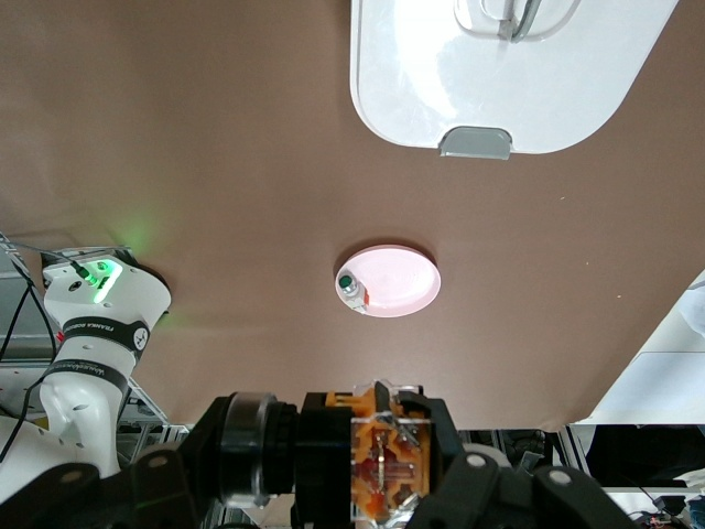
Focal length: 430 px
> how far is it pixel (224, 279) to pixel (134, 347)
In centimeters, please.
I'd say 18.2 cm.
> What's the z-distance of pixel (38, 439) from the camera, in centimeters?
Maybe 53.7 cm.
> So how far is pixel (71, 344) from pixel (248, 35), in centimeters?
It's about 52.2 cm.
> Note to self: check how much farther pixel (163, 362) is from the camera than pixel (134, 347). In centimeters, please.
Pixel (163, 362) is 29.2 cm farther back.
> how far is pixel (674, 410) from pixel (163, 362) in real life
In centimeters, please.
Estimated: 134.6 cm.
